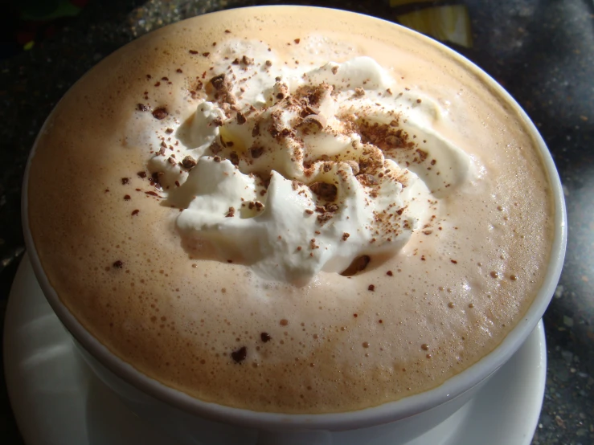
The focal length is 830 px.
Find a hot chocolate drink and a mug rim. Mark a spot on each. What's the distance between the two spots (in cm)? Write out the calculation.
Hot chocolate drink: at (292, 208), depth: about 15.9 cm
Mug rim: at (359, 414), depth: about 14.2 cm
Gap in the image plane: about 3.7 cm
Depth gap = 15.9 - 14.2 = 1.7 cm
Distance = sqrt(gap in the image plane^2 + depth gap^2) = sqrt(3.7^2 + 1.7^2) = 4.1 cm
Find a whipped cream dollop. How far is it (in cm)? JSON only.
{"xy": [308, 165], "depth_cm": 17.5}
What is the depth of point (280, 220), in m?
0.157
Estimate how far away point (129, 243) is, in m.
0.158
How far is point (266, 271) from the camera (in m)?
0.155
